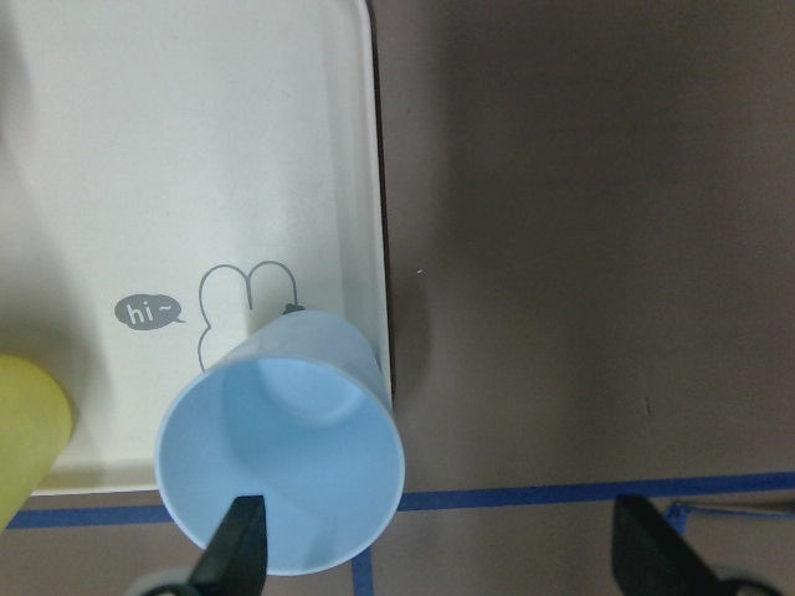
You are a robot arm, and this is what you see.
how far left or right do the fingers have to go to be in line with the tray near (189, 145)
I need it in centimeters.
left by 9.8 cm
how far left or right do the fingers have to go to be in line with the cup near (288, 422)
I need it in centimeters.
left by 6.3 cm
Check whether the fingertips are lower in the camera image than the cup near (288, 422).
yes
